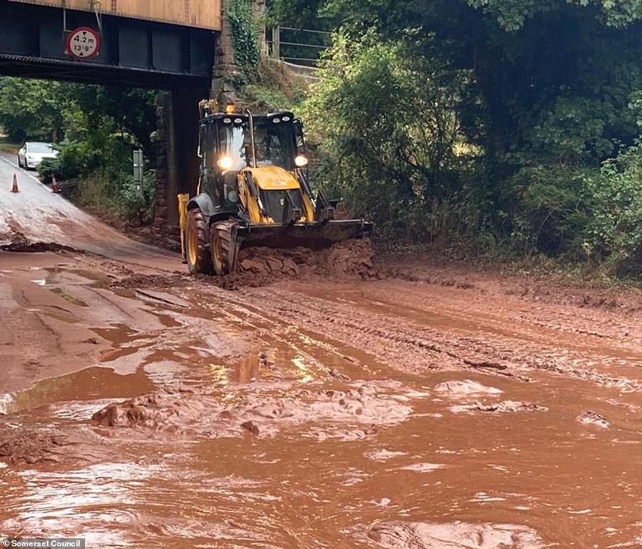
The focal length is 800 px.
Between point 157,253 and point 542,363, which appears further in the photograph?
point 157,253

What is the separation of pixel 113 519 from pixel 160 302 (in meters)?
8.05

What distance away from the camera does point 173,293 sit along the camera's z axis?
13.0m

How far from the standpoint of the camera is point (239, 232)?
44.8ft

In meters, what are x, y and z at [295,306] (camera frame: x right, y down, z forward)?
(-0.36, 0.45, 11.53)

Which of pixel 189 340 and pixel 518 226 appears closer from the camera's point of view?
pixel 189 340

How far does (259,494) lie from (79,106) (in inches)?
1141

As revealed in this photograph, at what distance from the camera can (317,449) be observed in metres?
5.46

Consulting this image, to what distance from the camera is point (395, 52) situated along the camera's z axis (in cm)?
1800

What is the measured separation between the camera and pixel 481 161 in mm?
17438

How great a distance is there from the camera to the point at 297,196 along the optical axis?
47.5 ft

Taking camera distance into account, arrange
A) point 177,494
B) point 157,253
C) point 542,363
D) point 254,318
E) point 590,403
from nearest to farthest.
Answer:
point 177,494, point 590,403, point 542,363, point 254,318, point 157,253

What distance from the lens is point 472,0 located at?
13.7m

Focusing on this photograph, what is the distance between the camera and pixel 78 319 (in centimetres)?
1051

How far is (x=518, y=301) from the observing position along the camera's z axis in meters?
12.0

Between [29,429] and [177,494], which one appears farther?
[29,429]

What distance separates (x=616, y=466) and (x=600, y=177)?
388 inches

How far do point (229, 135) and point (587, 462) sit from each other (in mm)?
10994

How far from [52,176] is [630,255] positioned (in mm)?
28936

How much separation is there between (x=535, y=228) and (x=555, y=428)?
32.6 ft

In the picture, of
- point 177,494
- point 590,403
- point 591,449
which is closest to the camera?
point 177,494

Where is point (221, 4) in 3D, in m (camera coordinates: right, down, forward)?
(-2.71, -7.36, 21.78)

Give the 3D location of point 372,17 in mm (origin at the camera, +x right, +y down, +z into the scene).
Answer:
(1076, -5329, 16547)
